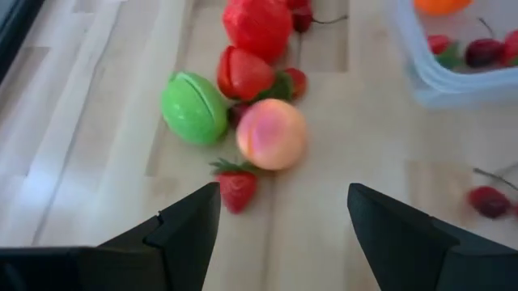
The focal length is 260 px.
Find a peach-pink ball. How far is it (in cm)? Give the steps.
Location: (273, 134)
Opposite edges: (236, 134), (307, 134)
Apparent span = 307 − 236 = 71 px
True span ≈ 5.3 cm
Distance = focal length × true span ÷ apparent span = 260 × 5.3 ÷ 71 = 19.4 cm
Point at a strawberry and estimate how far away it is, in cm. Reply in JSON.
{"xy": [236, 187], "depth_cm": 20.0}
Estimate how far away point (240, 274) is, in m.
0.195
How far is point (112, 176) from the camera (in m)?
0.245
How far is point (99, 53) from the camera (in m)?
0.306
